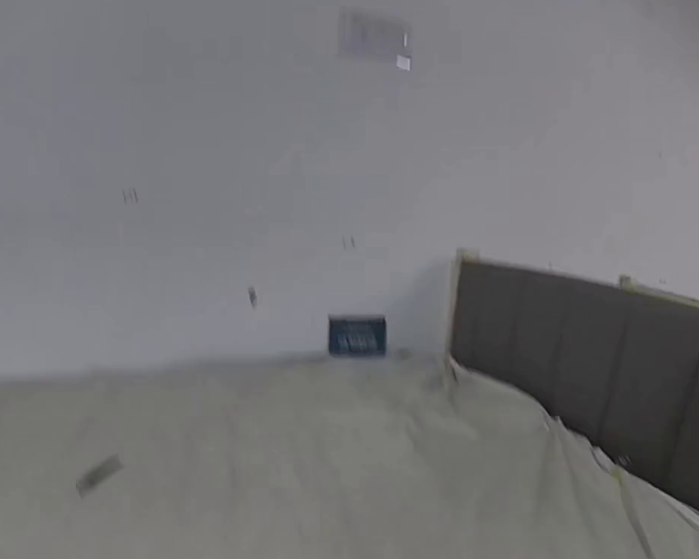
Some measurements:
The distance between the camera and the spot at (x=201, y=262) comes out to 114.0 cm.
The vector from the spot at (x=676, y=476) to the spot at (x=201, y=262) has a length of 115.7 cm.
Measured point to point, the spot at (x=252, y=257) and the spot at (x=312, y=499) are 77.5 cm apart.
